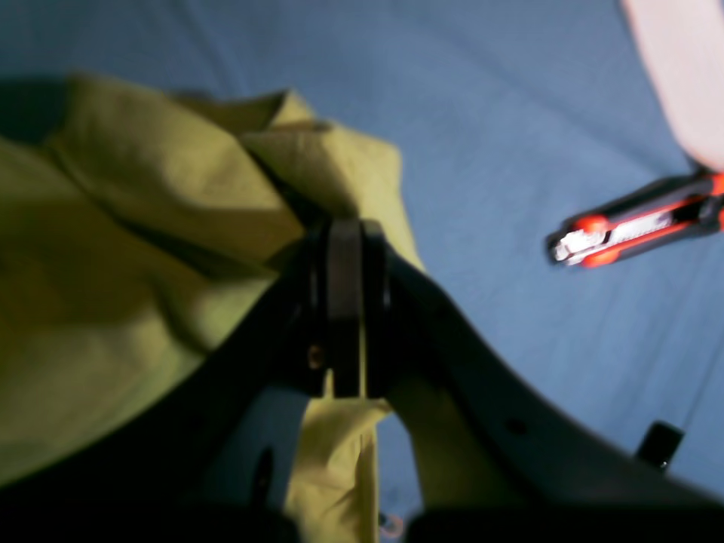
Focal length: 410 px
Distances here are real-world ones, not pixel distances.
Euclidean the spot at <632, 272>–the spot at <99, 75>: 12.2in
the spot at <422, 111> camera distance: 8.0in
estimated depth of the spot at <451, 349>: 2.8in
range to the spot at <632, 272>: 10.7in
